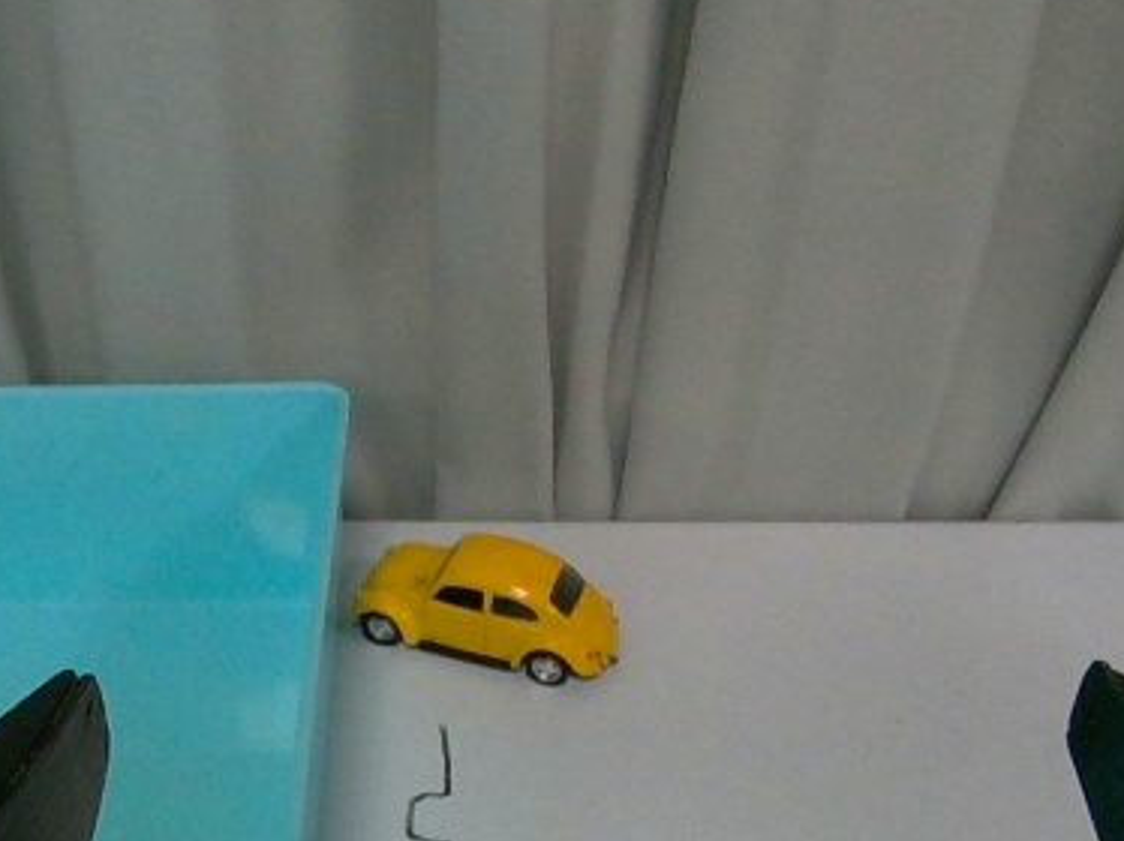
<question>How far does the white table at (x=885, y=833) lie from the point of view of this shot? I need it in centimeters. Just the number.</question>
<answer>41.3</answer>
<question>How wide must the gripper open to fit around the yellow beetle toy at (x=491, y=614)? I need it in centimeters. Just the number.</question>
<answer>4.8</answer>
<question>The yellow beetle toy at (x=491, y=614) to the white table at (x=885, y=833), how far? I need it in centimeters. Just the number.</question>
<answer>15.9</answer>
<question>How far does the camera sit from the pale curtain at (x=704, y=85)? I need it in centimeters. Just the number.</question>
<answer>43.2</answer>
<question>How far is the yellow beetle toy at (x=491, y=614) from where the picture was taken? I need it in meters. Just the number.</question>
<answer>0.461</answer>
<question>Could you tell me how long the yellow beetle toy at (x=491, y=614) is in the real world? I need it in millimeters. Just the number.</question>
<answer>101</answer>
